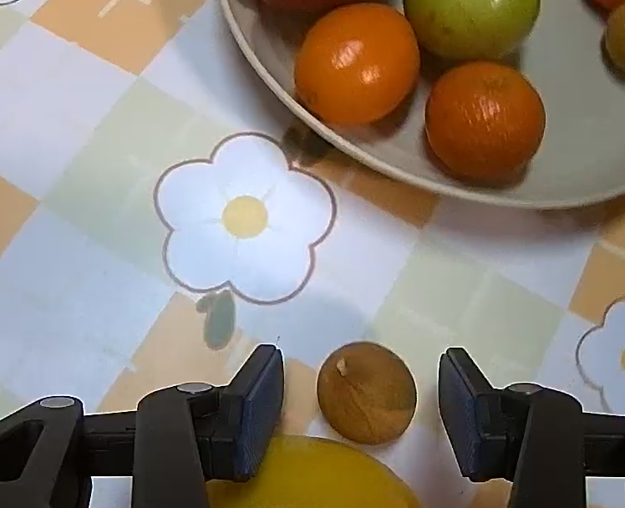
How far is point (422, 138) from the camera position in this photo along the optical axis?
0.655ft

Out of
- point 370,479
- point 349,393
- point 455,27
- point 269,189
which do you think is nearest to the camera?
point 370,479

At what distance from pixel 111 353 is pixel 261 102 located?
0.096 m

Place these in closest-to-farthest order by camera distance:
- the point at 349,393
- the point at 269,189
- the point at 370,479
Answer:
the point at 370,479
the point at 349,393
the point at 269,189

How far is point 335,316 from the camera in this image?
0.626 ft

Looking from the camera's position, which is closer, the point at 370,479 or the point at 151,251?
the point at 370,479

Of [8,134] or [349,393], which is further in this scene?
[8,134]

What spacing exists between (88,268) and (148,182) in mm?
34

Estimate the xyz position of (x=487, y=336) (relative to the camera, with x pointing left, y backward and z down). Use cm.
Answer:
(-5.5, -19.3, 2.7)

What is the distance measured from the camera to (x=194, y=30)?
213 millimetres

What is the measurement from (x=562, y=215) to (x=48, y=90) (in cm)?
18.7

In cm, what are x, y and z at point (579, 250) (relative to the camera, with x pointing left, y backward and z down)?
(-9.2, -20.3, 0.0)

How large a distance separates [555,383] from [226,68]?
0.154 meters

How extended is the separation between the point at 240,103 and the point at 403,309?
0.287 feet

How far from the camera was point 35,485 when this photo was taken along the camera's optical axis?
7.1cm

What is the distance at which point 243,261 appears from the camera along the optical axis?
0.193 metres

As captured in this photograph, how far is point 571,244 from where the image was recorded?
20.3 centimetres

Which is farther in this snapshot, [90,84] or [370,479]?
[90,84]

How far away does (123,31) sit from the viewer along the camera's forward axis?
0.211 m

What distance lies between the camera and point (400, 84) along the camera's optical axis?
0.183 metres

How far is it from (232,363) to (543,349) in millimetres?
99

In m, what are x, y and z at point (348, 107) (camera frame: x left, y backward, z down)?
(-0.010, -0.180, -0.043)

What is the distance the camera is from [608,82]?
0.218 meters
